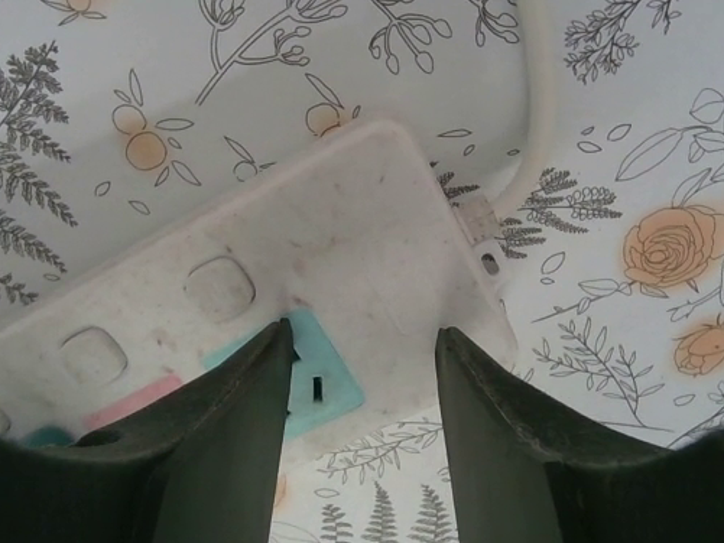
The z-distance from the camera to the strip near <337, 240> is 0.15 m.
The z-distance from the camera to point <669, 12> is 0.14 m.
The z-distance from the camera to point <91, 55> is 0.16 m.
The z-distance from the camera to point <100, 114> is 0.17 m.
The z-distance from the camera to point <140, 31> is 0.16 m.
